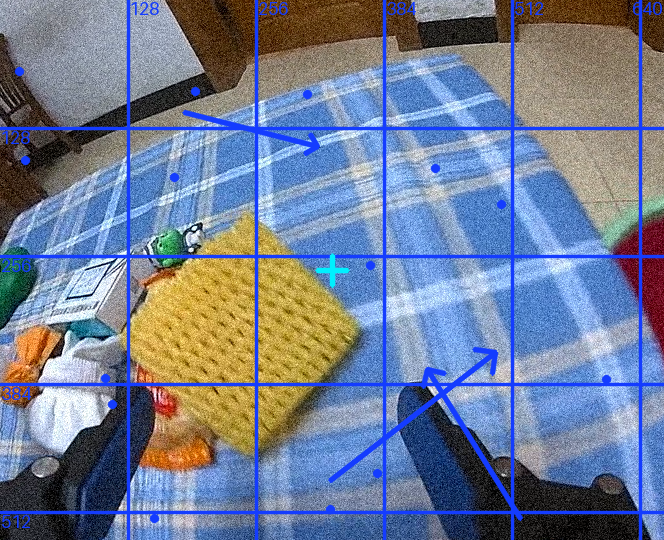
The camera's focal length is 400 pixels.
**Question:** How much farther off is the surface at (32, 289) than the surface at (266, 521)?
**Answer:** around 14.9 centimetres

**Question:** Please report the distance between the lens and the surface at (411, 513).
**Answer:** around 13.0 centimetres

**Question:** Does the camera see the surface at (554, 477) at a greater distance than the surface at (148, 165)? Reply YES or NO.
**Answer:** NO

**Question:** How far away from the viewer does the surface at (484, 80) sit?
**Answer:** around 28.5 centimetres

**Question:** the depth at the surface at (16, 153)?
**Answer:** around 192.1 centimetres

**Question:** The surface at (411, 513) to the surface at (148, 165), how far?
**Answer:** around 35.7 centimetres

